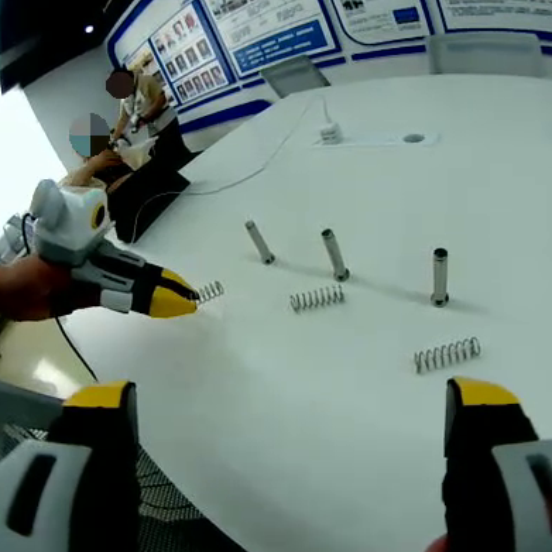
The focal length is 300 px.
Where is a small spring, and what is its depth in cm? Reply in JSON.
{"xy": [322, 297], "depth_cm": 28.7}
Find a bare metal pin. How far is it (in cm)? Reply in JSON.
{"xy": [266, 254], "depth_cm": 35.8}
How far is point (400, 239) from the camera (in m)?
0.314
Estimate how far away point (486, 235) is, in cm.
26.9
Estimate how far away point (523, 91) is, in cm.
53.6
